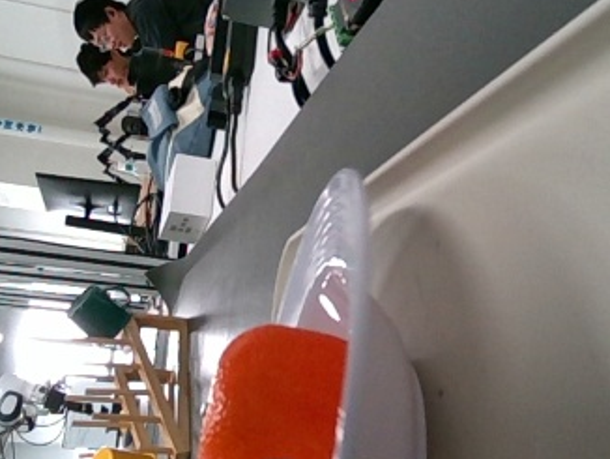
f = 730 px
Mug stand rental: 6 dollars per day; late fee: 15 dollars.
Q1. What's the spatial distance between the spot at pixel (474,384) and the spot seen at (268,411)? (in cm)
A1. 5.8cm

Q2. What's the distance to the spot seen at (268,411) from the camera position? (in cm)
A2. 19.7cm

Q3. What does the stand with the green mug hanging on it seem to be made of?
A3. It seems to be made of wood.

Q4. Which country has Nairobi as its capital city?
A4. Nairobi is the capital of Kenya.

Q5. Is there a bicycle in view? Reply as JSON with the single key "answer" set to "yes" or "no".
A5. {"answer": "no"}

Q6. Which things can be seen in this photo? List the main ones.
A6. bowl, orange-red object, mugs, mug stand, monitor, white box, cables, two people

Q7. Which of the spot at pixel (212,433) and the spot at pixel (356,59) is the camera farther from?
A7. the spot at pixel (356,59)

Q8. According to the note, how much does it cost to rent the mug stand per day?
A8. 6 dollars per day

